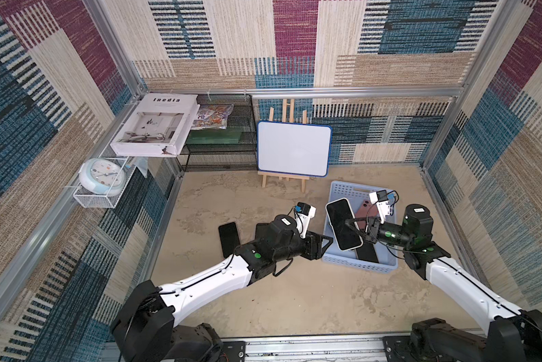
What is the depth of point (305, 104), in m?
1.022
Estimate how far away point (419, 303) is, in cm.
84.1
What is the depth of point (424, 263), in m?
0.598
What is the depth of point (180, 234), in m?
1.025
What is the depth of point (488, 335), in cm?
43.2
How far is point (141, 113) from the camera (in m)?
0.796
